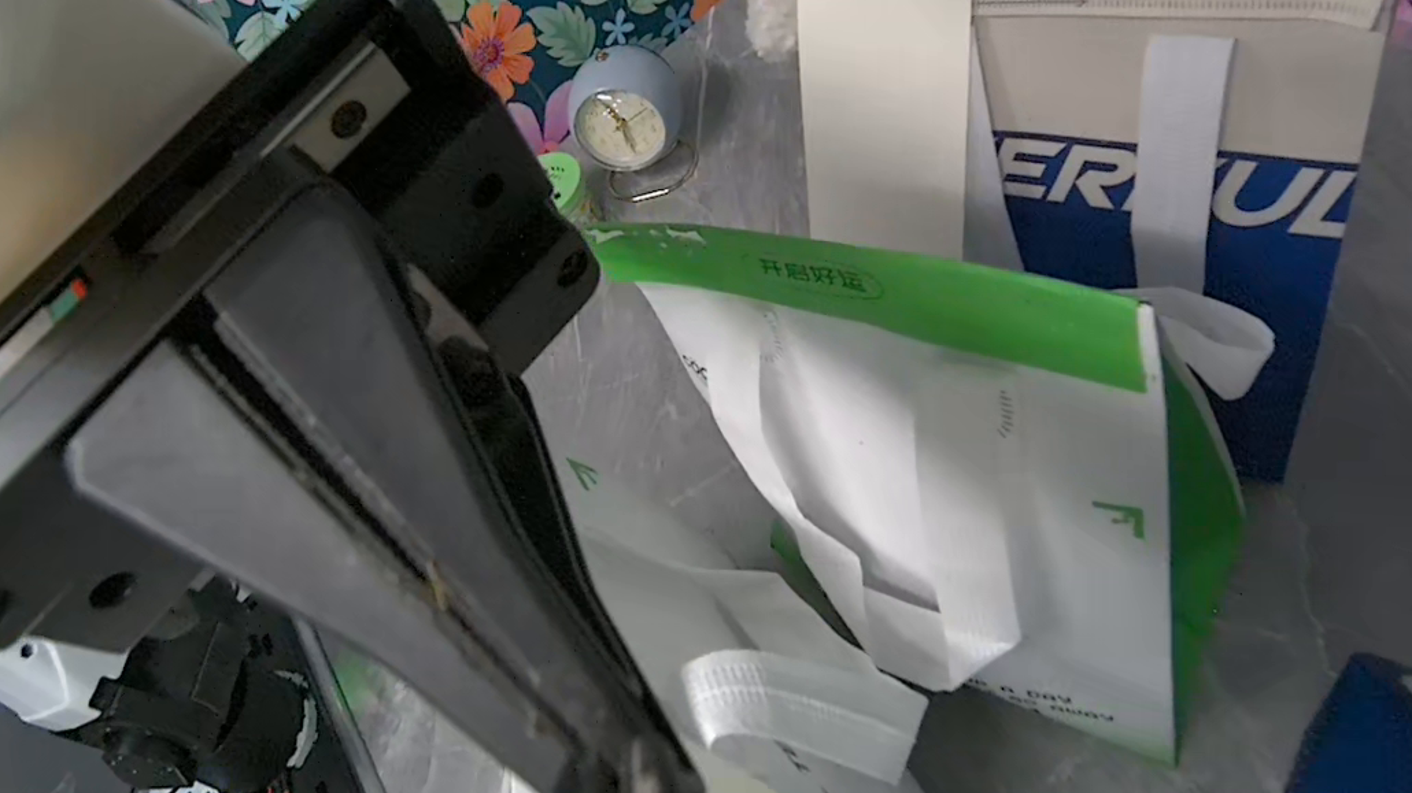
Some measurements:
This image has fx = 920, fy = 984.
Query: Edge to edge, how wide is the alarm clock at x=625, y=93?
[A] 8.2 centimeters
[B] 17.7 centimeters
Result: [A]
